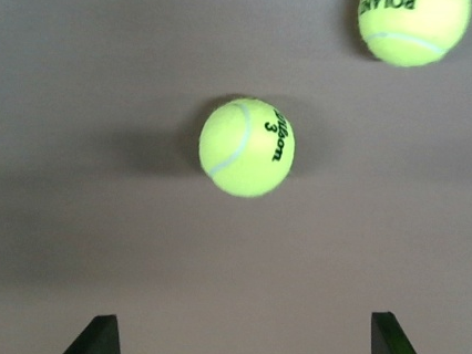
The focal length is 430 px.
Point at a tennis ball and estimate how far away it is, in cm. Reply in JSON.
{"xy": [416, 3], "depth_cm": 24.7}
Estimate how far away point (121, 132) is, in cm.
33.1
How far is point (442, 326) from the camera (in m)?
0.429
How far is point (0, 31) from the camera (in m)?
0.298
